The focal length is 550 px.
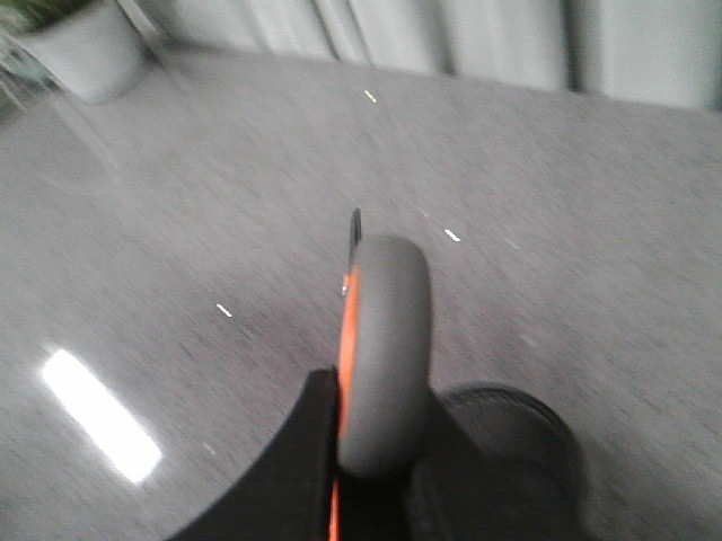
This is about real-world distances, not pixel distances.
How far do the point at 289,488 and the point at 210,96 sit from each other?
31.64 inches

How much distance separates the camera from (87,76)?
86.8 centimetres

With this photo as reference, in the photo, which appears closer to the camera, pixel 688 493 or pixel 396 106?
pixel 688 493

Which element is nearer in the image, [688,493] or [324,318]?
[688,493]

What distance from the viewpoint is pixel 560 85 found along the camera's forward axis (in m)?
0.56

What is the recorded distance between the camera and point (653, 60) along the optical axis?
0.49 metres

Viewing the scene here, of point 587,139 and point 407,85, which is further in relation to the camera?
point 407,85

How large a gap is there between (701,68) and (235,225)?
1.498 feet

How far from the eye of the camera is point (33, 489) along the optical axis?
1.470 ft

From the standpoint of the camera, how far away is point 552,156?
494 mm

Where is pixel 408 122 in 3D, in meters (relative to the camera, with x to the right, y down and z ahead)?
(0.047, -0.148, 0.598)

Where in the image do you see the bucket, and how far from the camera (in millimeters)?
(513,445), 312 millimeters

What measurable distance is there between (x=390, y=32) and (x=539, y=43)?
0.19 m

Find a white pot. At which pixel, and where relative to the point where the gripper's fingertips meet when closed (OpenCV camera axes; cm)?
(91, 46), offset (-41.4, -35.2, 72.5)

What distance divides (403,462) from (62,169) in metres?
0.86

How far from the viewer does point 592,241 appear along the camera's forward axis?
422mm

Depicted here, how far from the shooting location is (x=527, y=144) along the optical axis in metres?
0.51

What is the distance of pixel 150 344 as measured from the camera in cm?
51.2

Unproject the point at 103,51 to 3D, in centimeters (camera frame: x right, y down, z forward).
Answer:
(-40.2, -31.9, 85.6)

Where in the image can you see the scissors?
(382, 339)
